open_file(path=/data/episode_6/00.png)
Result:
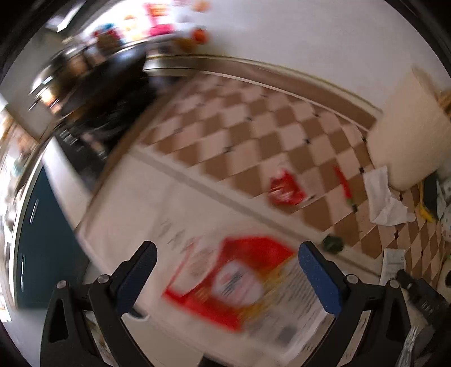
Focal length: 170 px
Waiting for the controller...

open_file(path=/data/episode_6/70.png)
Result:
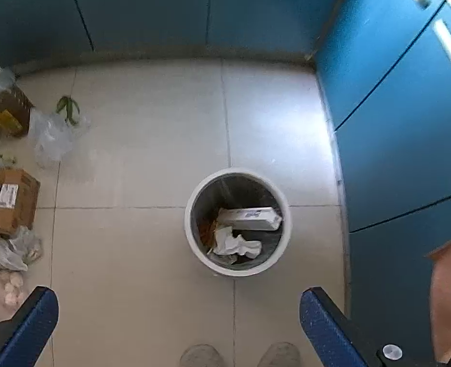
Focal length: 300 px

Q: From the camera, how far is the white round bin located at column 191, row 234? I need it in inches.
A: 25.4 inches.
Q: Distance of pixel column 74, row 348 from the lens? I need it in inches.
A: Roughly 28.3 inches from the viewpoint.
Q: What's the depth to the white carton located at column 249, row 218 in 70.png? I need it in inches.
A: The white carton located at column 249, row 218 in 70.png sits about 28.4 inches away.
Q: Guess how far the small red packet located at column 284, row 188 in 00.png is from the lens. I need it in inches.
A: The camera is 10.4 inches from the small red packet located at column 284, row 188 in 00.png.
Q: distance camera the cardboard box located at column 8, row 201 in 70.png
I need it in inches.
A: Roughly 27.7 inches.
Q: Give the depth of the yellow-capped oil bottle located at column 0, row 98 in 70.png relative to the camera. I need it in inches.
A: 28.8 inches, roughly.
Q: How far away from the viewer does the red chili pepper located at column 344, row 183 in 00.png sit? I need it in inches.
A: Estimated at 10.1 inches.
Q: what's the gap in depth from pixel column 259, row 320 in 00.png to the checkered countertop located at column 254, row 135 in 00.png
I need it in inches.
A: I'd say 4.9 inches.
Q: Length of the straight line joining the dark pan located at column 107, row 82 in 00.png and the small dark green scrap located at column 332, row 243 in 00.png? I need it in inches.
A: Looks like 21.1 inches.
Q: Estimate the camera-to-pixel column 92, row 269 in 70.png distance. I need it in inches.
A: Maybe 31.8 inches.
